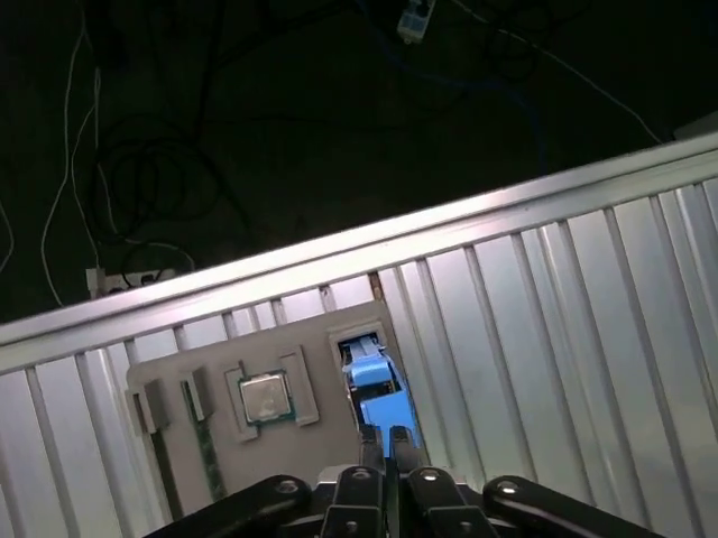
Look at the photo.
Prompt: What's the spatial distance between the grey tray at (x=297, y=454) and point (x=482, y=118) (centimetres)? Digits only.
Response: 109.6

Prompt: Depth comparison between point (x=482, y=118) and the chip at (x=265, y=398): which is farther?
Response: point (x=482, y=118)

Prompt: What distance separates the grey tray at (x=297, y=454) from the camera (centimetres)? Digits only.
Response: 33.7

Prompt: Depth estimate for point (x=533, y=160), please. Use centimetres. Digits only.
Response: 120.2

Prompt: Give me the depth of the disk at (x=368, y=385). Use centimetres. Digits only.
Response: 19.1

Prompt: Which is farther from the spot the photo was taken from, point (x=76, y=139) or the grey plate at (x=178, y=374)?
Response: point (x=76, y=139)

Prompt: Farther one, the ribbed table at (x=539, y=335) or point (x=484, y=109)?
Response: point (x=484, y=109)

